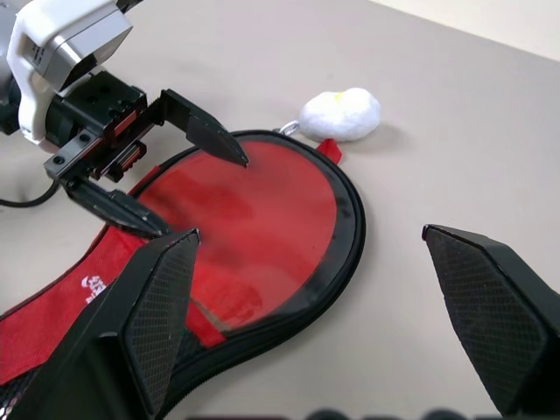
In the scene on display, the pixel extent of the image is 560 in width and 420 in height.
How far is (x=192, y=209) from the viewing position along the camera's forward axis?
0.916 ft

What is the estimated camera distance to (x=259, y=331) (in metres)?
0.22

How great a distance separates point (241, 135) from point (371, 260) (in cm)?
16.2

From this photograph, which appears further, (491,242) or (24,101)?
(24,101)

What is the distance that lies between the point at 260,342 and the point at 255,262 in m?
0.06

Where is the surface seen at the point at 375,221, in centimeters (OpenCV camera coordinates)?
(8.0, 1.1, 28.1)

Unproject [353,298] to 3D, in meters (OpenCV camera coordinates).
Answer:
(0.054, 0.063, 0.243)

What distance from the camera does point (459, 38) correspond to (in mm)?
452

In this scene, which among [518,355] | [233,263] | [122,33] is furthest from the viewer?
[233,263]

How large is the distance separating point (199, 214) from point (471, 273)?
223 mm

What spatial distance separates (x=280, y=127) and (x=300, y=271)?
16.0 cm

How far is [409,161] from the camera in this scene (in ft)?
1.05

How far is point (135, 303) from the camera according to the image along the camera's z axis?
6.4 centimetres

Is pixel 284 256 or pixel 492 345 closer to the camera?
pixel 492 345

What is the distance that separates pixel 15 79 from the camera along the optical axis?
0.20 meters

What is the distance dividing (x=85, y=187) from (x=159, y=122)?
78 millimetres

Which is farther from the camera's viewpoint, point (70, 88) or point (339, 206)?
point (339, 206)

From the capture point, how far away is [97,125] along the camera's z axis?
20.1cm

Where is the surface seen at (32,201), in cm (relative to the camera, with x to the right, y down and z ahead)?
(-20.6, -0.6, 29.1)

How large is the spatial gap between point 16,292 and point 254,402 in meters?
0.18

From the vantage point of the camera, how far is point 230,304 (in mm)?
232

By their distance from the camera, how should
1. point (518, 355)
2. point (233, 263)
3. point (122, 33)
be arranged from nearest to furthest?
point (518, 355), point (122, 33), point (233, 263)

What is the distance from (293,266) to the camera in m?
0.25
